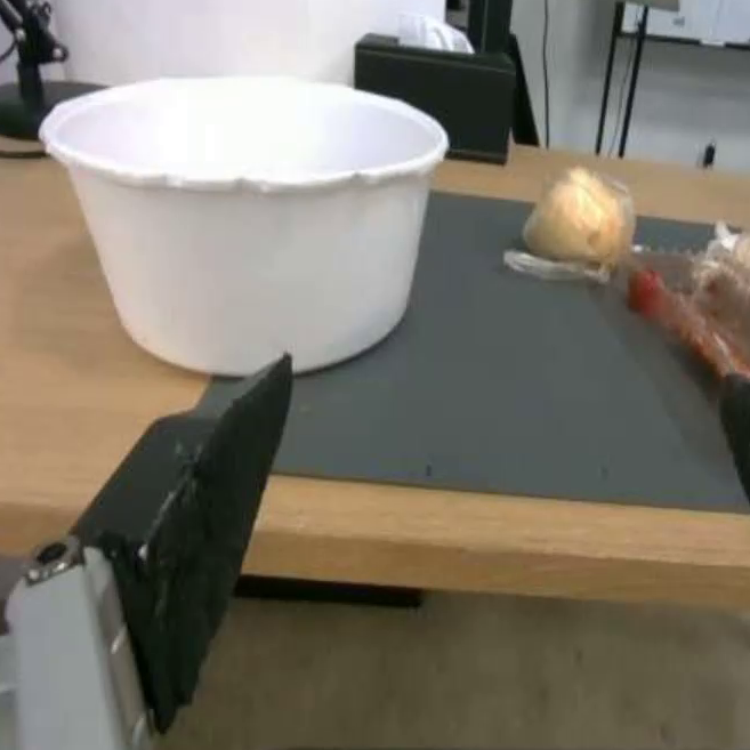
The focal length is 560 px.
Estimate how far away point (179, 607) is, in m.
0.085
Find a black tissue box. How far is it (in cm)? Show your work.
Location: (467, 90)
Endpoints: (356, 87), (513, 111)
Span in the image = √((513 − 356)² + (111 − 87)²) = 159 px
Real span ≈ 19.4 cm
Depth = focal length × real span / span in the image = 560 × 19.4 / 159 = 68.3 cm
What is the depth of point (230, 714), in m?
1.007
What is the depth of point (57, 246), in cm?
41.9
